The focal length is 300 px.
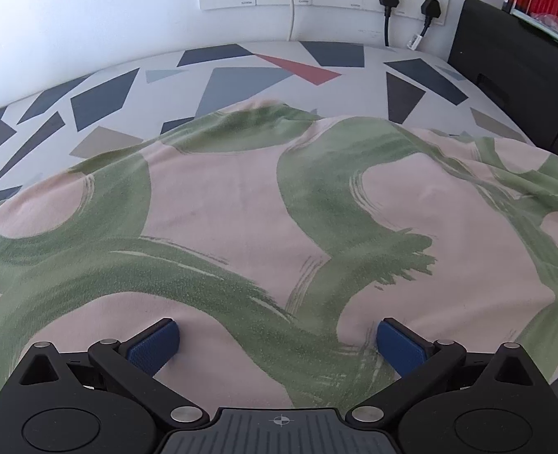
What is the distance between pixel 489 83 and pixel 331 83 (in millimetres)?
281

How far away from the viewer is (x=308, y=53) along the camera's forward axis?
395 mm

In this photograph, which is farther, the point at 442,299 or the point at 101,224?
the point at 101,224

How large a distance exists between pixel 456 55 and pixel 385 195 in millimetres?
443

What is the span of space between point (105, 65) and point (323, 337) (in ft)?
1.72

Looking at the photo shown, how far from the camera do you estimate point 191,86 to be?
326 millimetres

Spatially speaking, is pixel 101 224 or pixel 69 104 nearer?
pixel 101 224

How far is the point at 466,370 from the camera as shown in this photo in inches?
2.82

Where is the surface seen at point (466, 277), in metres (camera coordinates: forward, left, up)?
(0.154, -0.109, -0.028)

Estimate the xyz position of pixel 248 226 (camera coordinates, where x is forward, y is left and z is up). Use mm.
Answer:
(180, 18, 1)

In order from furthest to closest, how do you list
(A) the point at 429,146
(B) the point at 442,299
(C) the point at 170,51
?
(C) the point at 170,51 > (A) the point at 429,146 > (B) the point at 442,299

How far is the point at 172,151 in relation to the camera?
22.7cm

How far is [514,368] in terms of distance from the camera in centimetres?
6.3

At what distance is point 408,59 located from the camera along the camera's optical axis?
0.42m

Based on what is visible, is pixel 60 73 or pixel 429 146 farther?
pixel 60 73

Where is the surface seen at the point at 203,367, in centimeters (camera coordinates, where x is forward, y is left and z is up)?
(13.0, 3.5, -6.5)

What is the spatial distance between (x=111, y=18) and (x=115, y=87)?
147mm

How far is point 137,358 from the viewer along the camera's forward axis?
0.09 metres

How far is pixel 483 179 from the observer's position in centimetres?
20.3

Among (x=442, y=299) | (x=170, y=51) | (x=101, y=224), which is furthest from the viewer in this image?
(x=170, y=51)

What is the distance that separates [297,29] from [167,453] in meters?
0.53

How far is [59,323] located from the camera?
137 mm

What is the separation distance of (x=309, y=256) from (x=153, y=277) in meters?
0.09
